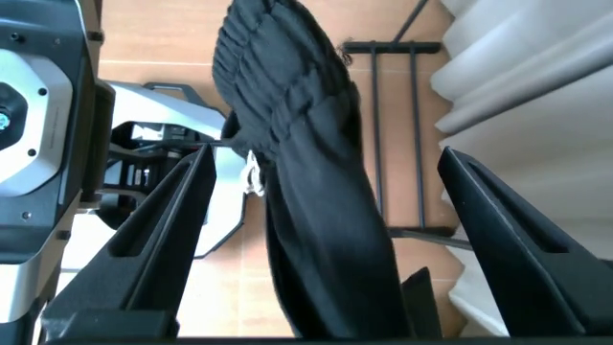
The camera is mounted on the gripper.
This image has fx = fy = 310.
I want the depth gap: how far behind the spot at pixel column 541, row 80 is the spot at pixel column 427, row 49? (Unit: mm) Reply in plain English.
My estimate is 557 millimetres.
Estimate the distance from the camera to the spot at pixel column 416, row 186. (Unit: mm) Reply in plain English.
Approximately 1211 millimetres.
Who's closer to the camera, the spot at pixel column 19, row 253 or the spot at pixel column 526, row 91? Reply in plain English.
The spot at pixel column 19, row 253.
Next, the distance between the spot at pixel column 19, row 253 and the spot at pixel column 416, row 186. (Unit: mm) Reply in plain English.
Estimated: 1166 millimetres.
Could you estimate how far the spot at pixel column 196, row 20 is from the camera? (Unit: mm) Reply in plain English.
Estimated at 1207 millimetres.
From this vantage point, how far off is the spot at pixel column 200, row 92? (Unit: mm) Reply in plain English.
I'd estimate 1180 millimetres.
